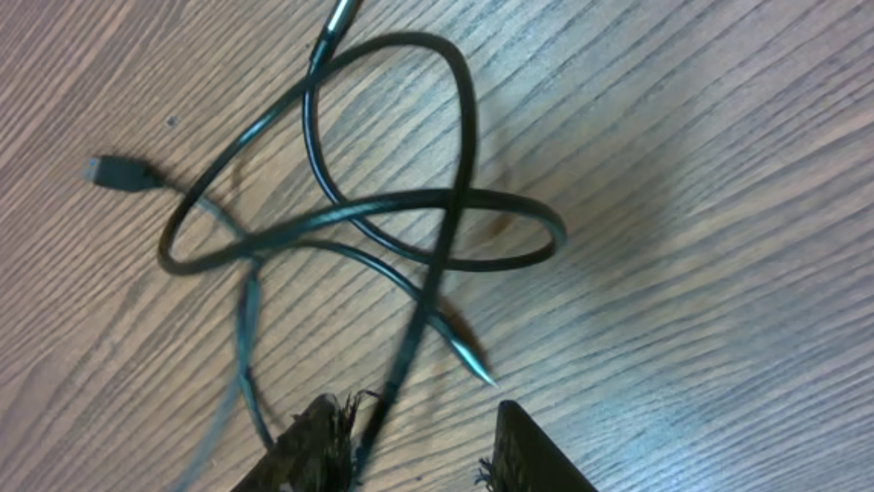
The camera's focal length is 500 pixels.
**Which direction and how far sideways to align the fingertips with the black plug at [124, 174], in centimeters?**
left 15

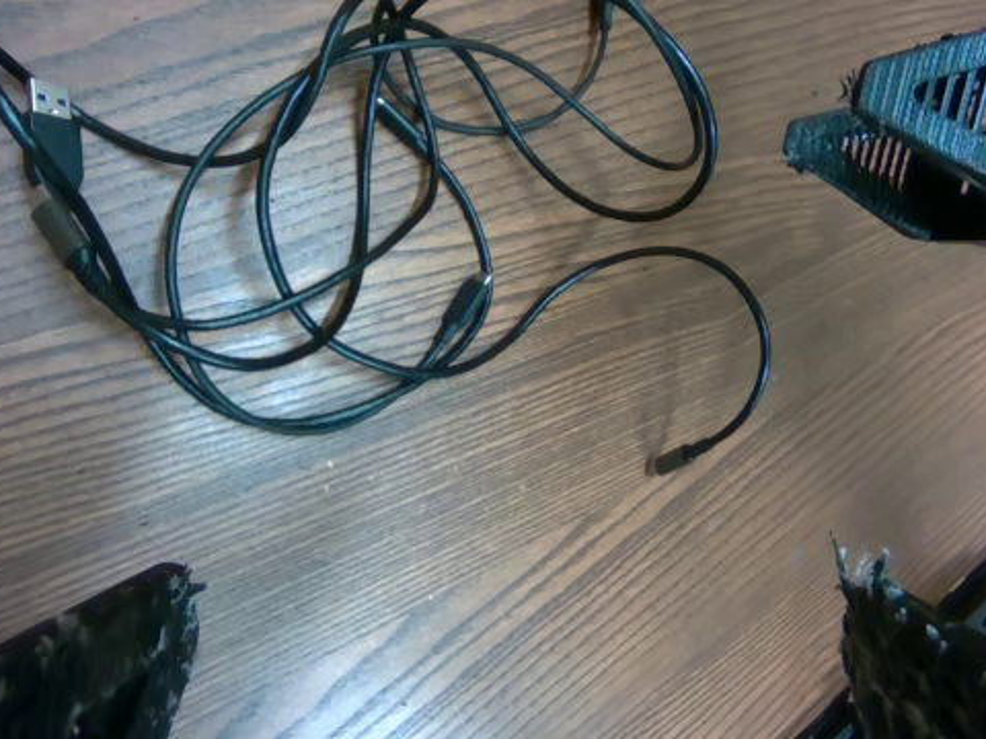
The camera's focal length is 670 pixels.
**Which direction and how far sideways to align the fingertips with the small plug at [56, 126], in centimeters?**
left 16

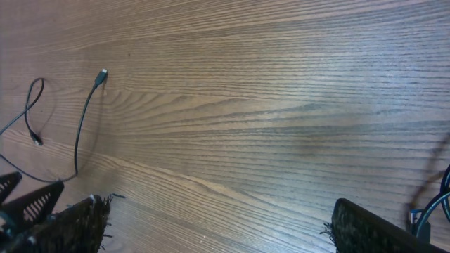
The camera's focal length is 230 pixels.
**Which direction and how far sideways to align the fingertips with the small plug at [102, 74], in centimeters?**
left 23

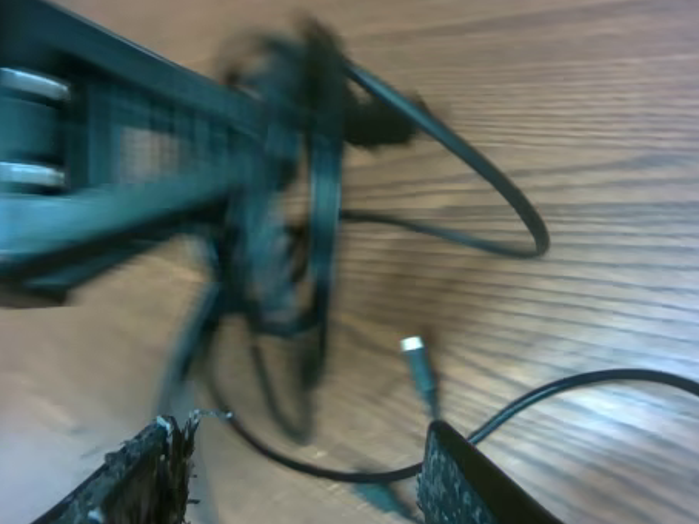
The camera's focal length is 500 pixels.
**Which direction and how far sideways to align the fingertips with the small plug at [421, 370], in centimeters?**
right 6

